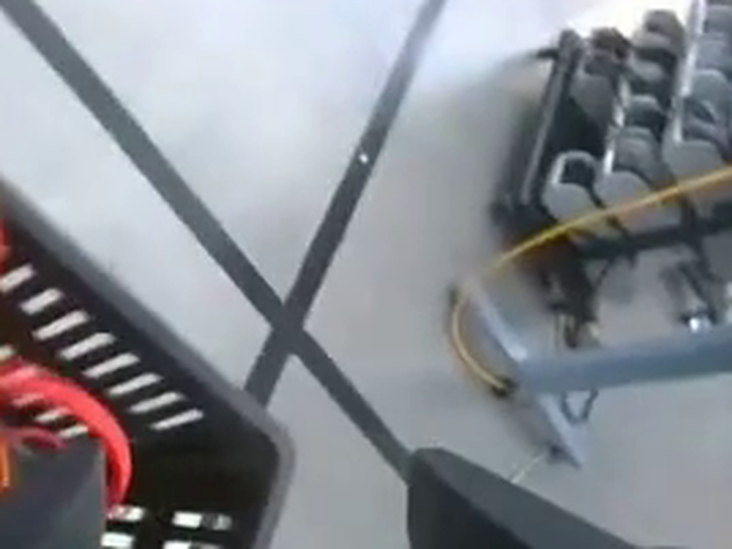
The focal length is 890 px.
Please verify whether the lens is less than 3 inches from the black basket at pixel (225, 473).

No.

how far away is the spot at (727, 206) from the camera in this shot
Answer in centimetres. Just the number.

237.2

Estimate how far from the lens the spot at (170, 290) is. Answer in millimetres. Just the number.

1568

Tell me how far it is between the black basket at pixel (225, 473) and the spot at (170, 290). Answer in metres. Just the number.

1.421

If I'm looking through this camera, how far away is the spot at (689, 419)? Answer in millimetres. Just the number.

3296

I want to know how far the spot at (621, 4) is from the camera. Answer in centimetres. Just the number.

393.0

